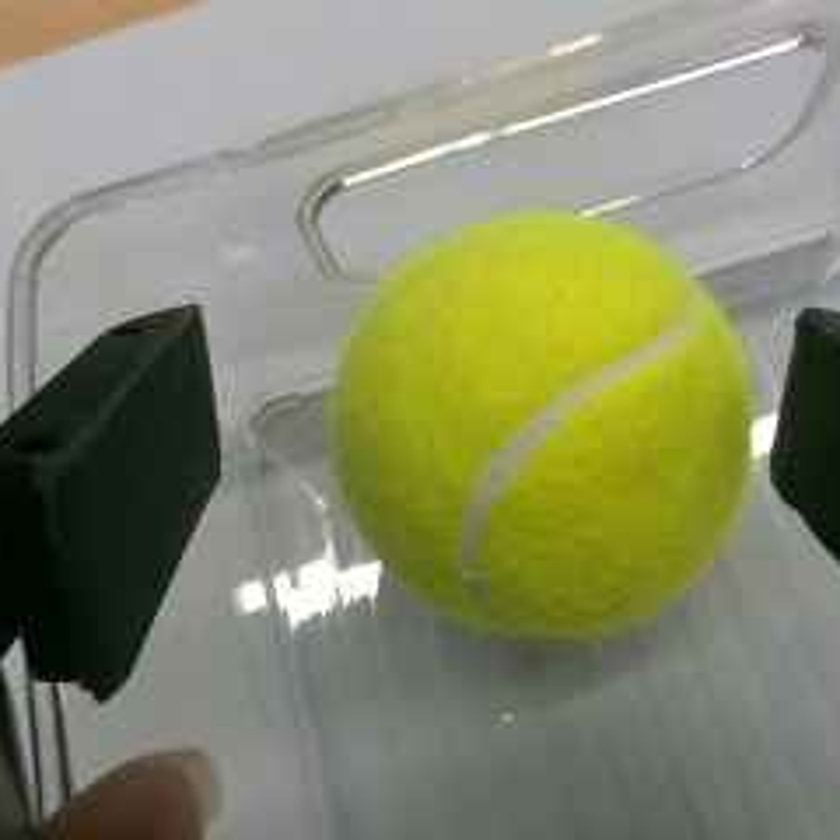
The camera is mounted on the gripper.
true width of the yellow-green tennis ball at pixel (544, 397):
5.7 cm
